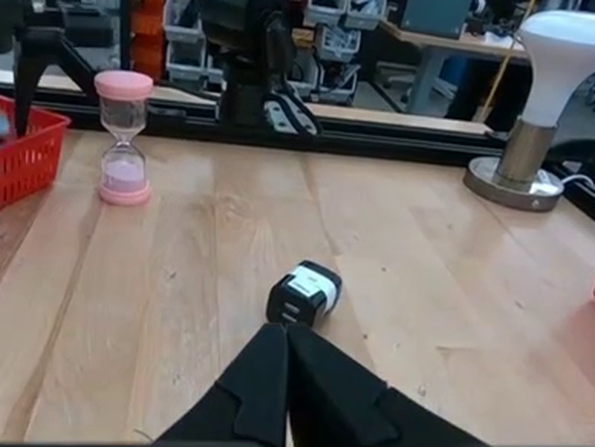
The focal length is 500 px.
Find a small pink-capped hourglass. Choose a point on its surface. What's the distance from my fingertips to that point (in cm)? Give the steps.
Where the fingertips would meet: pixel (283, 342), depth ≈ 10.9 cm
Small pink-capped hourglass: pixel (126, 88), depth ≈ 37.0 cm
Ahead = object depth - fingertip depth = 37.0 - 10.9 = 26.1 cm
Right of the fingertips ≈ -9.2 cm
Down from the fingertips ≈ -14.5 cm
Total distance = √(ahead² + right² + down²) = √(26.1² + (-9.2)² + (-14.5)²) = 31.2 cm
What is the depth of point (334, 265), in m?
0.381
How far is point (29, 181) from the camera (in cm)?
39.9
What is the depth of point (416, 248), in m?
0.419
